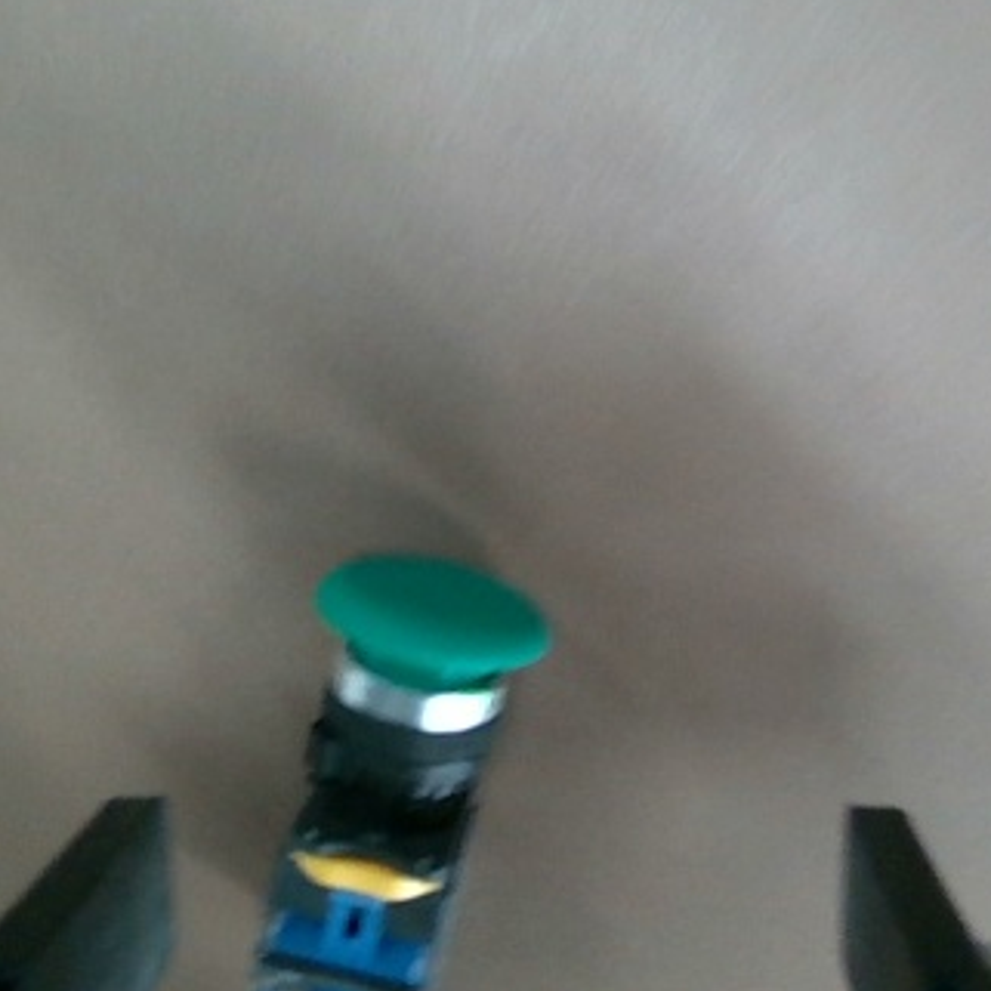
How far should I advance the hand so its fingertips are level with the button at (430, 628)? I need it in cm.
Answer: ~3.6 cm
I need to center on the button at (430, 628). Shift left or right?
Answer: Left
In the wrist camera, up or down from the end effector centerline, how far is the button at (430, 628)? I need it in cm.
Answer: Up by 1.9 cm
